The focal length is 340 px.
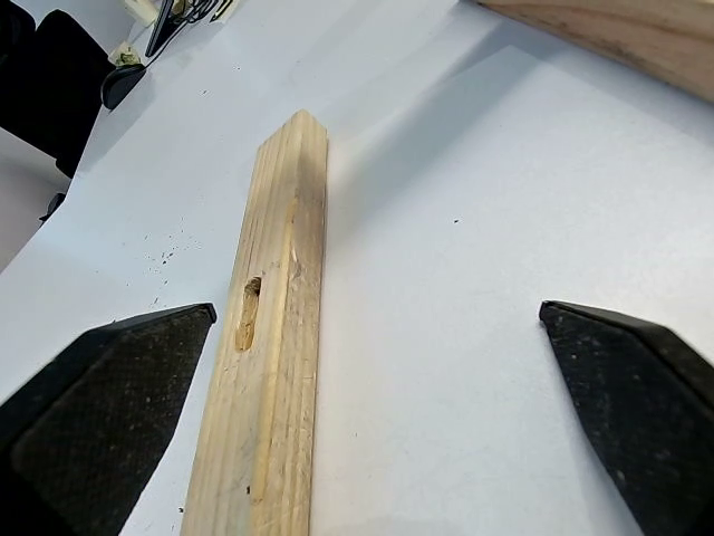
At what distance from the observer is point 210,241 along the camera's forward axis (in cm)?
20.0

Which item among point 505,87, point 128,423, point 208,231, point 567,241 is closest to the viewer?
point 128,423

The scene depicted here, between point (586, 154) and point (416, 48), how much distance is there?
0.395 feet

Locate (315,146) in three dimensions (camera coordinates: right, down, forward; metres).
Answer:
(-0.026, -0.072, 0.173)

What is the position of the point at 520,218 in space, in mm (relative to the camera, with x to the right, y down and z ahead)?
(51, -23, 111)

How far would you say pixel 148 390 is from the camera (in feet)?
0.229

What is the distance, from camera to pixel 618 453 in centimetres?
6.6

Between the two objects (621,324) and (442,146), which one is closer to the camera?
(621,324)

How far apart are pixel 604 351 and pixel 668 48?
100mm

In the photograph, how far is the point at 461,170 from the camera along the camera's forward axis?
0.430 feet

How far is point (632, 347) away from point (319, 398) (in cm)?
8.9

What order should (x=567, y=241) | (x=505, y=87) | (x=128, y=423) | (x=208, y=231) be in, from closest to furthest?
(x=128, y=423) → (x=567, y=241) → (x=505, y=87) → (x=208, y=231)

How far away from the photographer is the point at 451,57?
6.45 inches

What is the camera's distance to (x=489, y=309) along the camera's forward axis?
10.2 centimetres

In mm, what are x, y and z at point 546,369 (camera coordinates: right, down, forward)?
(47, 21, 88)

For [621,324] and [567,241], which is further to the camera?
[567,241]

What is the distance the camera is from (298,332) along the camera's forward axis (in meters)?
0.119

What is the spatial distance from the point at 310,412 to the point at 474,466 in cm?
5.3

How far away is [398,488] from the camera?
3.60 inches

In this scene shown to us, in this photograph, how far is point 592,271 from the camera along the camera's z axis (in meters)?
0.093

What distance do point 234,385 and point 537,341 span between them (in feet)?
0.305

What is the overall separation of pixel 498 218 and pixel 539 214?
0.012m
